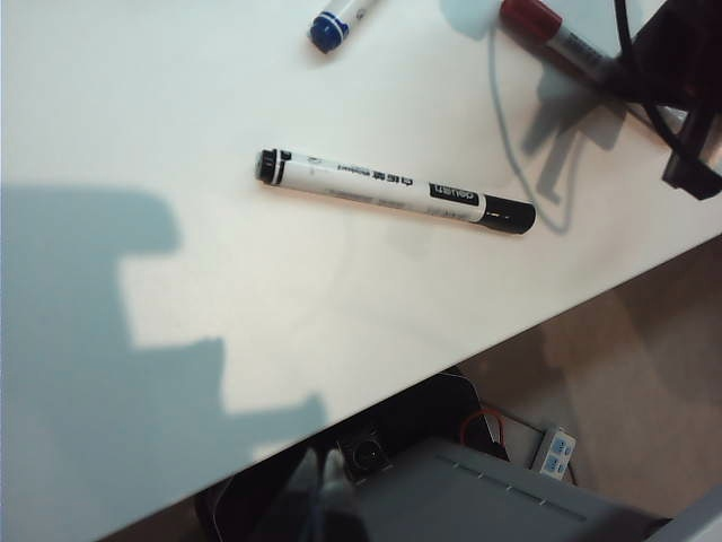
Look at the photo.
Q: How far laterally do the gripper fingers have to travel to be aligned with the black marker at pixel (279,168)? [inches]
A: 1.3 left
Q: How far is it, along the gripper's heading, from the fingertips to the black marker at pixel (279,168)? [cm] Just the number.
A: 15.3
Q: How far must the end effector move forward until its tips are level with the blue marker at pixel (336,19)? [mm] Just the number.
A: 195
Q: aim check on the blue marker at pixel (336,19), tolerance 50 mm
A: No
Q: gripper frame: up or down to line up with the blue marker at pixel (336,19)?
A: up
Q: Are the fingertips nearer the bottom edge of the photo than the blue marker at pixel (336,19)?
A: Yes
